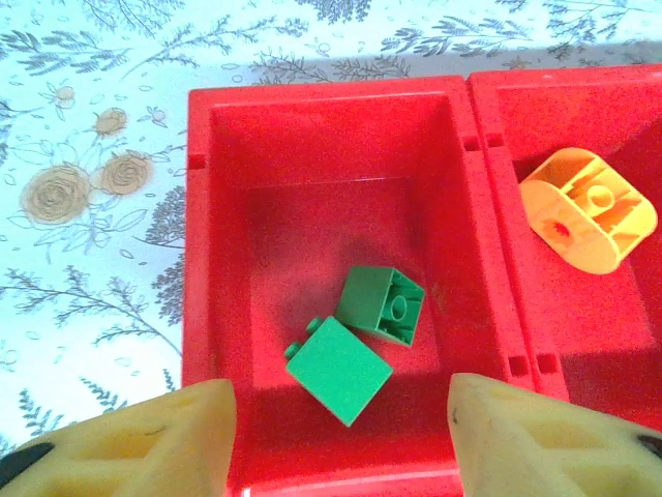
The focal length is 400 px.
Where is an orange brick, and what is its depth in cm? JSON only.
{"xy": [588, 210], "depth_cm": 20.1}
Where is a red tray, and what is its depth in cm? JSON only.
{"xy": [198, 259], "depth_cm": 14.8}
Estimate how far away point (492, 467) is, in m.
0.069
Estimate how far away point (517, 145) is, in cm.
21.6
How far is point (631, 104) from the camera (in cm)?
19.1
